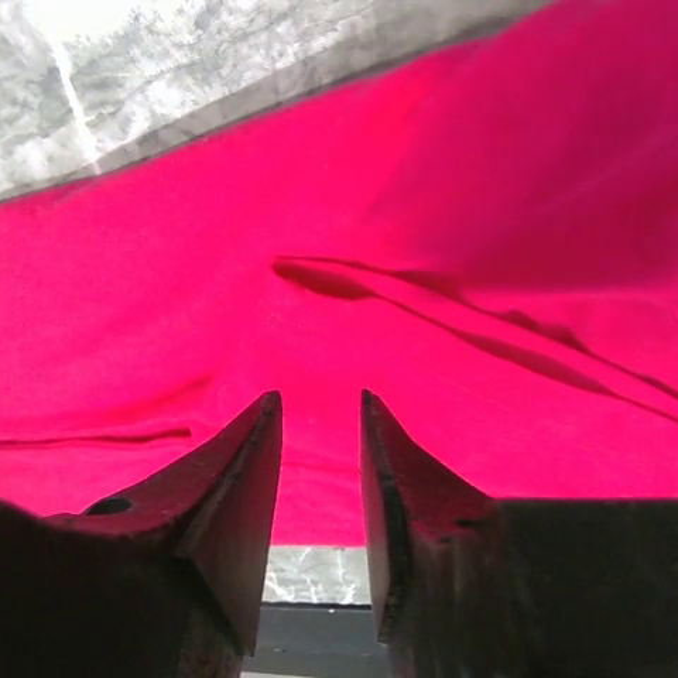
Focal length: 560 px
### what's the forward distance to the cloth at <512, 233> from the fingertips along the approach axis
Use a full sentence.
Looking down the gripper's axis, the fingertips are behind the cloth at <512, 233> by 0.032 m.

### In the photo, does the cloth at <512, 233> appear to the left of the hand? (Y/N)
N

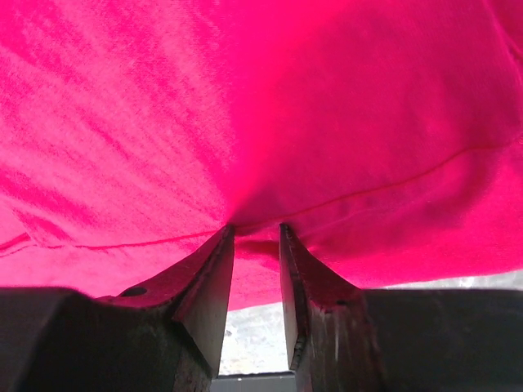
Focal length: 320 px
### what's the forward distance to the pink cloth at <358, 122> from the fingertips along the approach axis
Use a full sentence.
Looking down the gripper's axis, the fingertips are behind the pink cloth at <358, 122> by 0.007 m.

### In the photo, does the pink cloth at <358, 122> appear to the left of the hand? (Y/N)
N

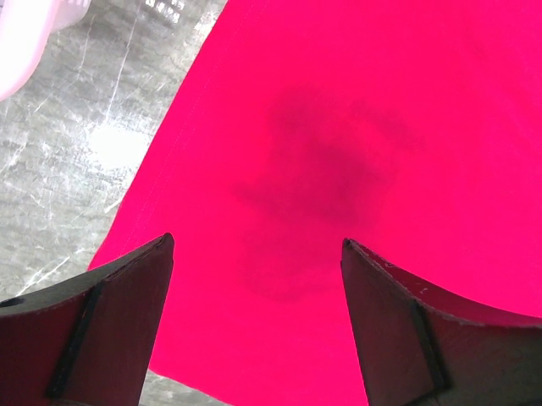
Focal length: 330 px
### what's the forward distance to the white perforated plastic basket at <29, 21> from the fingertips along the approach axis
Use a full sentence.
Looking down the gripper's axis, the fingertips are behind the white perforated plastic basket at <29, 21> by 0.026 m.

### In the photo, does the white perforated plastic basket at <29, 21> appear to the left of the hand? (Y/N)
Y

